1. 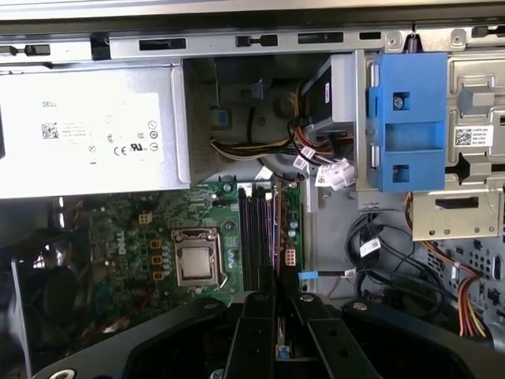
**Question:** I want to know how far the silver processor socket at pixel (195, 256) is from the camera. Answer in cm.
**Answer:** Roughly 34.8 centimeters.

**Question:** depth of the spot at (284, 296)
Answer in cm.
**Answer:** Roughly 12.9 centimeters.

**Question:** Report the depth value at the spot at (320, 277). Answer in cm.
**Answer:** Roughly 37.5 centimeters.

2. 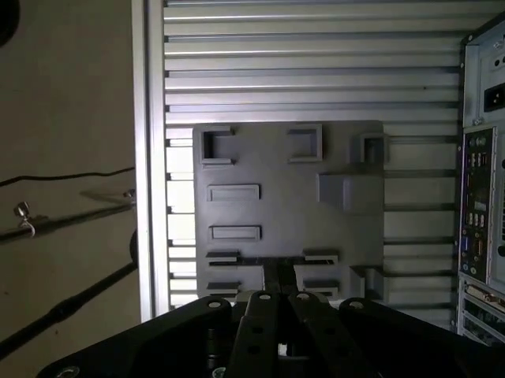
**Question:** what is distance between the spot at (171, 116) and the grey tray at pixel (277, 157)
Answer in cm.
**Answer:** Roughly 13.2 centimeters.

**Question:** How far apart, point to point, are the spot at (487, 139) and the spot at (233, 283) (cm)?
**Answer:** Roughly 30.6 centimeters.

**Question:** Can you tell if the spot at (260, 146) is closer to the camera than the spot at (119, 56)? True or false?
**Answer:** True.

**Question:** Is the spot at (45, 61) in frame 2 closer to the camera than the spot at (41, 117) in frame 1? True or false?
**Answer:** False.

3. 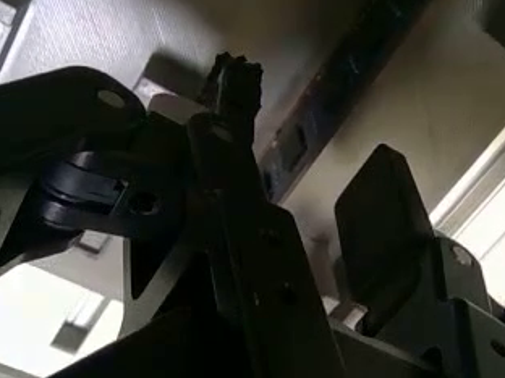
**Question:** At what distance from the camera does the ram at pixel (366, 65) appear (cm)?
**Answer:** Roughly 13.7 centimeters.

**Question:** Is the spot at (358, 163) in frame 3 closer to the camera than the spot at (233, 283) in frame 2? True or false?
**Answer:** True.

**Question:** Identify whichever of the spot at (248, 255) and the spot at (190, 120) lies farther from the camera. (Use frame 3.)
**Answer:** The spot at (190, 120).

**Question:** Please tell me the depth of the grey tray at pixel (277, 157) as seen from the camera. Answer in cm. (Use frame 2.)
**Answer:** Roughly 35.4 centimeters.

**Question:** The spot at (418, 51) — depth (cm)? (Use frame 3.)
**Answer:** Roughly 15.5 centimeters.

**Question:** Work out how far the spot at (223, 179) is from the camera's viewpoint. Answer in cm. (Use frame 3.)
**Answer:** Roughly 10.0 centimeters.

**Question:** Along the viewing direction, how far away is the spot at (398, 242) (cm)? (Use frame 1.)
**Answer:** Roughly 36.7 centimeters.

